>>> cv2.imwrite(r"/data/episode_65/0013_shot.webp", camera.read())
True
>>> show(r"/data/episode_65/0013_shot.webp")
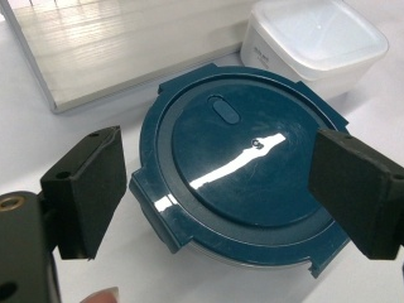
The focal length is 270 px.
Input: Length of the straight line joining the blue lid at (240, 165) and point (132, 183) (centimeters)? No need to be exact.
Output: 6
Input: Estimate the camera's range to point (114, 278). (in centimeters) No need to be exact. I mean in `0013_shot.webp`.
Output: 18
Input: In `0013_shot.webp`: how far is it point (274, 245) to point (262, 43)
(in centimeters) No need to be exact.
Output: 20
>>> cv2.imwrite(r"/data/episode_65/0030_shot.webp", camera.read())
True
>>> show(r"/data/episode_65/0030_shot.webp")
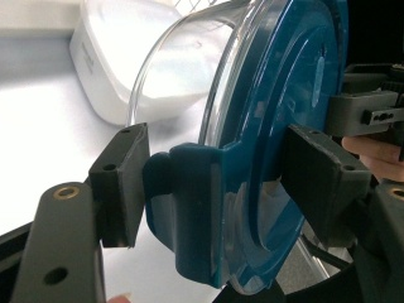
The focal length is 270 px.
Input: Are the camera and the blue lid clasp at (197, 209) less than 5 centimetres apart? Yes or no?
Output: No
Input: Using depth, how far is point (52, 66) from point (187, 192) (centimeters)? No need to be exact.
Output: 23
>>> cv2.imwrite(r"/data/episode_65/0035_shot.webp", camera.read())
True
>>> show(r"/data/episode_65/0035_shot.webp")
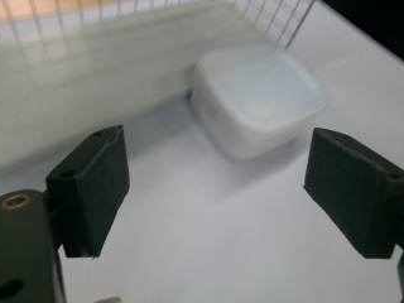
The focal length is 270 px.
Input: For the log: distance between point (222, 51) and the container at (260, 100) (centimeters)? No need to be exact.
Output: 7
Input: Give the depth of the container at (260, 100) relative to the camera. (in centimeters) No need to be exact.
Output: 26
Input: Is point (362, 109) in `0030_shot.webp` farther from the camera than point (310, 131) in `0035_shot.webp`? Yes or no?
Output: No
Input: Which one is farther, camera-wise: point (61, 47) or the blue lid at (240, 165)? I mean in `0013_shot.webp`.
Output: point (61, 47)
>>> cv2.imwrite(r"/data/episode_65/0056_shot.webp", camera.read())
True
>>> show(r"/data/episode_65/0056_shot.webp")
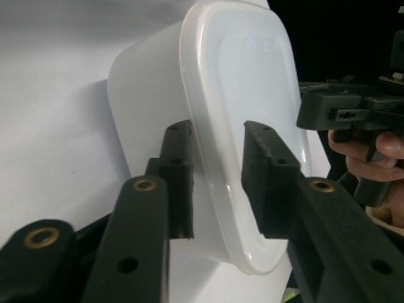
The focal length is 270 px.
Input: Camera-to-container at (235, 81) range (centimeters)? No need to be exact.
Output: 12
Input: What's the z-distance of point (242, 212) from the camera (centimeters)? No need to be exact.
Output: 11
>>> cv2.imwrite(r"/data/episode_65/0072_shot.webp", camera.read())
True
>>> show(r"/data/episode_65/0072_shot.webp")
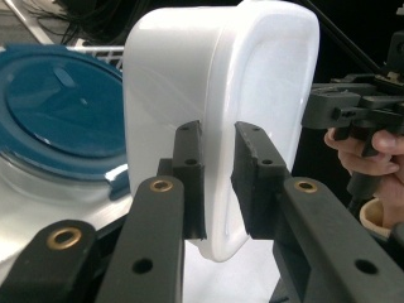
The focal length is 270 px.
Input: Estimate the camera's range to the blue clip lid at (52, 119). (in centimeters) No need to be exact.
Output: 20
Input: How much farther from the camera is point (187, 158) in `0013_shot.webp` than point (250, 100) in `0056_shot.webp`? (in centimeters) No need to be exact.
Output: 3
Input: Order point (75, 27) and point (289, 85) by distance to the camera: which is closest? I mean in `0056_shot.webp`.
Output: point (75, 27)
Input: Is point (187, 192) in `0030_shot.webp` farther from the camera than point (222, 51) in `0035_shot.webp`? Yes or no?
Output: No
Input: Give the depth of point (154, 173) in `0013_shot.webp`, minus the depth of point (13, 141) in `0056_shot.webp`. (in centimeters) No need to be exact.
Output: 4
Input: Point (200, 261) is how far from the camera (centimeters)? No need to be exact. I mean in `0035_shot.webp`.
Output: 23
